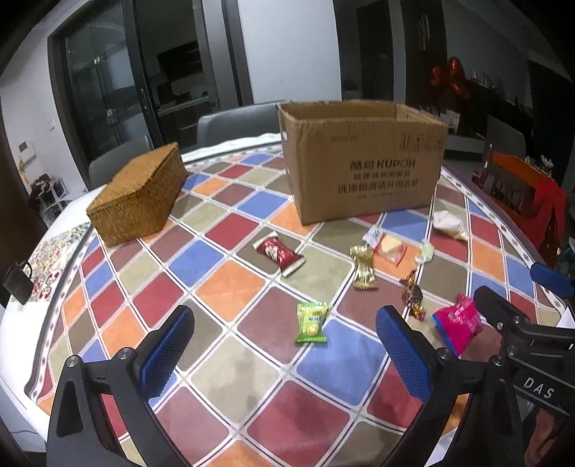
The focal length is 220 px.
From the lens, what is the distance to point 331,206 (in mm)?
298

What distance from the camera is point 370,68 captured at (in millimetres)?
2285

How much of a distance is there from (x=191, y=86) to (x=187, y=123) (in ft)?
2.252

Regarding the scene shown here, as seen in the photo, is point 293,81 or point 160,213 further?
point 293,81

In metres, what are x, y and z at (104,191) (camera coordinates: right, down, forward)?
(-0.372, -0.109, 0.334)

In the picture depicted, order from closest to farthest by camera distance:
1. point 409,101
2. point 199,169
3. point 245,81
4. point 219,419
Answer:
point 219,419 → point 199,169 → point 245,81 → point 409,101

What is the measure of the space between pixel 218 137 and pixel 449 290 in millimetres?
772

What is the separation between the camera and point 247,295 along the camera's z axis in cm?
24.5

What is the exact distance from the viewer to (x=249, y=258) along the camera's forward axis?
286 millimetres

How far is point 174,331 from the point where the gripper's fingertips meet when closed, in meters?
0.067

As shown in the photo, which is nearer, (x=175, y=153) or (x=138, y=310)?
(x=138, y=310)

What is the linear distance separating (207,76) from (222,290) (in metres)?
1.655

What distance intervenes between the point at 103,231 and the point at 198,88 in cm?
348.6

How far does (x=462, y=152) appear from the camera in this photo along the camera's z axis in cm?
195.1

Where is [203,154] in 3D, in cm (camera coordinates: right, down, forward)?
(-25.7, -28.5, 62.9)

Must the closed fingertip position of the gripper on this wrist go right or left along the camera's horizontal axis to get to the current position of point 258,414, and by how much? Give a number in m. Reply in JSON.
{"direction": "left", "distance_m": 0.022}

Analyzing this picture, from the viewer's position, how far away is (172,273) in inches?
11.03

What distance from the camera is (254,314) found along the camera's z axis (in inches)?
8.90

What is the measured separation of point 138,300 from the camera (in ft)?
0.819

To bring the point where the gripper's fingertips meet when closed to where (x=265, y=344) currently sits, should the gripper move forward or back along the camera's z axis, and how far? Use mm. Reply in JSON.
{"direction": "forward", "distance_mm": 69}

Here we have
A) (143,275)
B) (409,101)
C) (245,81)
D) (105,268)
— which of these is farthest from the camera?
(409,101)

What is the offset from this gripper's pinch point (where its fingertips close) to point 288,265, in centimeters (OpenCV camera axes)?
(0.4, -1.0, 12.7)

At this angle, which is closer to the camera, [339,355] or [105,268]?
[339,355]

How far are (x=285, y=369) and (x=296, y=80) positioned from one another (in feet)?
4.885

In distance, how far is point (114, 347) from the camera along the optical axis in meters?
0.198

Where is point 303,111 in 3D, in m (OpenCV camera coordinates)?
(0.031, -0.223, 0.322)

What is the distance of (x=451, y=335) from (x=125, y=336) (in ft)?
1.211
